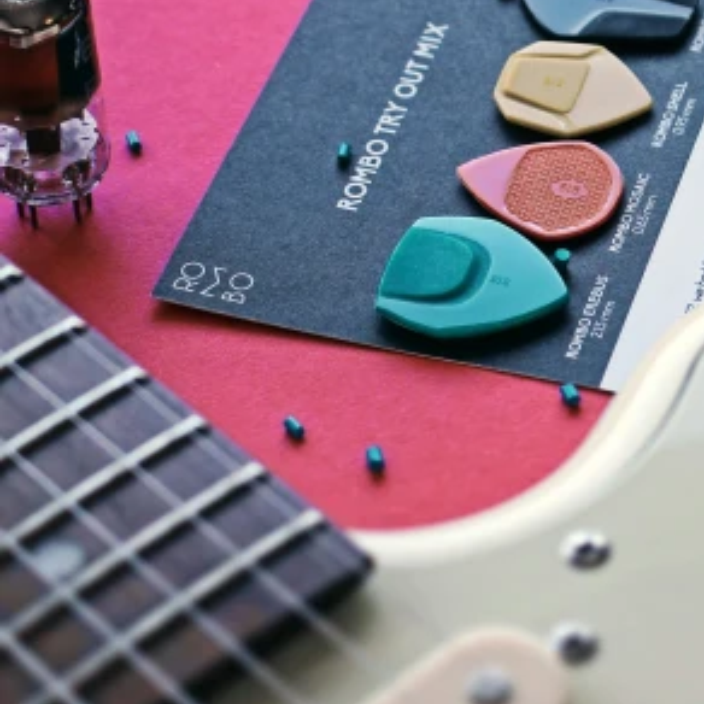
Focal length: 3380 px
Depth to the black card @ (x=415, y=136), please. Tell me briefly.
The black card @ (x=415, y=136) sits about 54.7 cm away.
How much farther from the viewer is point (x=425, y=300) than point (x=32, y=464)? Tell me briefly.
Looks like 6.8 cm.
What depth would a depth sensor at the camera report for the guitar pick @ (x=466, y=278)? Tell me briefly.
It's about 52.0 cm away.
